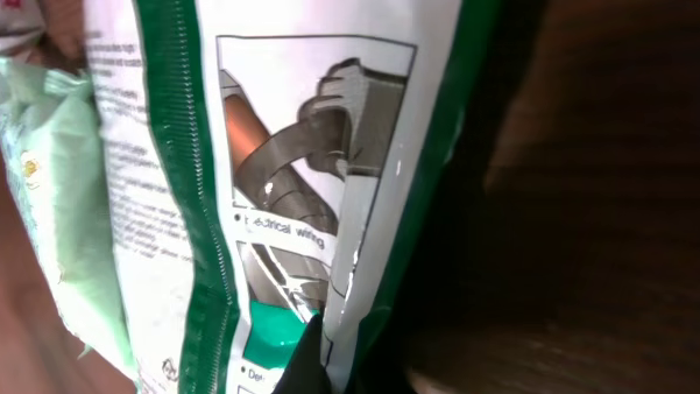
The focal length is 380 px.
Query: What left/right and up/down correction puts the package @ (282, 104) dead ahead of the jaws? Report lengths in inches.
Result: left: 0.5, up: 2.2
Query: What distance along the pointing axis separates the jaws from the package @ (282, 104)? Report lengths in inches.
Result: 0.8
